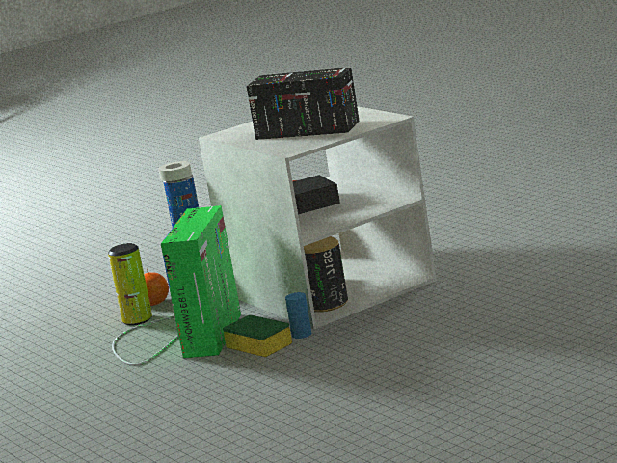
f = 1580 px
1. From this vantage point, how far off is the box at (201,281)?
About 248 centimetres
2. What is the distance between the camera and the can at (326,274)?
About 259 centimetres
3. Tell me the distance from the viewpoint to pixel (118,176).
About 370 centimetres
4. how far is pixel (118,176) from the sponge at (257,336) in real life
About 132 centimetres
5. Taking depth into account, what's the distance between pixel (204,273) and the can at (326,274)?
About 22 centimetres
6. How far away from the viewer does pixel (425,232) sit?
About 266 centimetres
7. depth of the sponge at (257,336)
About 247 centimetres
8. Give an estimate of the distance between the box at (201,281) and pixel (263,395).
About 24 centimetres
